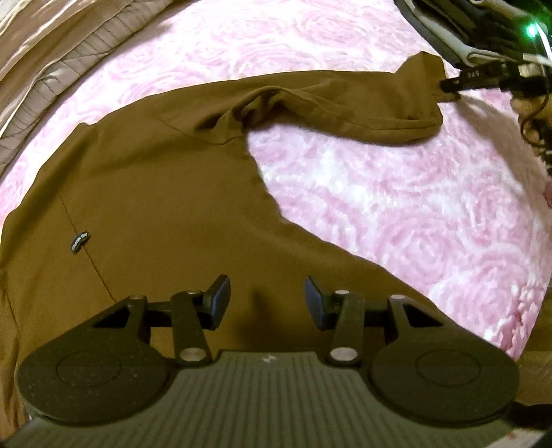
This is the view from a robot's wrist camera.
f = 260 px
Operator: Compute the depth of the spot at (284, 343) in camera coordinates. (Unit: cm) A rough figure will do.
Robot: ~20 cm
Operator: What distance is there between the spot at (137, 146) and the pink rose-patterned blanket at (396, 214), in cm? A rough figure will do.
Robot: ~30 cm
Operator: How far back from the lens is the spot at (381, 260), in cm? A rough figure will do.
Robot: ~22 cm
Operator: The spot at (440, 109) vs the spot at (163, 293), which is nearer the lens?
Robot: the spot at (163, 293)
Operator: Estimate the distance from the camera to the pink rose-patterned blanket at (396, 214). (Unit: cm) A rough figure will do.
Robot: ~23 cm
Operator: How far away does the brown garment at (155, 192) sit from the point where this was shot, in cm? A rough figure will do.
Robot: ~25 cm
